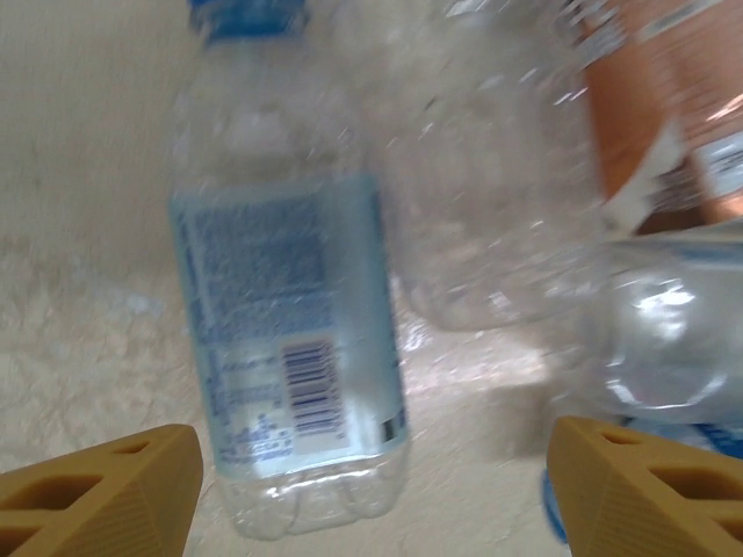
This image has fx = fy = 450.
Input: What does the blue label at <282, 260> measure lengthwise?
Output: Around 7.3 centimetres, longest side.
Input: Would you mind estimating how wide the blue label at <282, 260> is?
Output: I'd say 5.1 centimetres.
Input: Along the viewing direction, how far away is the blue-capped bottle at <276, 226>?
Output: Its depth is about 10.8 centimetres.
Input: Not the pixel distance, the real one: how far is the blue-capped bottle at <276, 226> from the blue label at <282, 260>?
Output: Somewhere around 0.8 centimetres.
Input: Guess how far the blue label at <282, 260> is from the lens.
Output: Approximately 10.9 centimetres.
